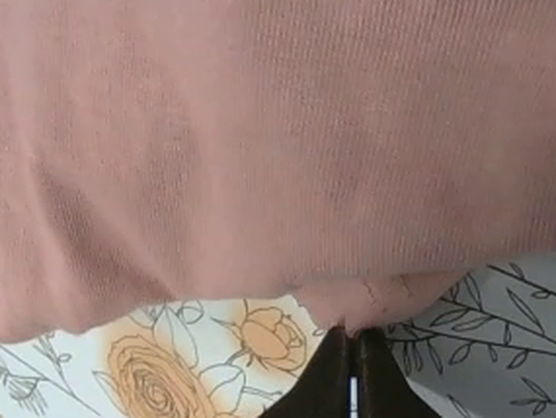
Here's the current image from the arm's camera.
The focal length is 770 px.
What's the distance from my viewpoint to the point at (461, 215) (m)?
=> 0.106 m
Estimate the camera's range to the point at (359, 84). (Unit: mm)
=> 103 mm
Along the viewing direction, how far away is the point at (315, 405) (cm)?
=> 10.1 cm
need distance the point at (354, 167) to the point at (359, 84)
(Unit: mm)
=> 12 mm
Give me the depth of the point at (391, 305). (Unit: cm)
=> 12.9 cm
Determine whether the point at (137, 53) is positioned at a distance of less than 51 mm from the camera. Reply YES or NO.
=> NO
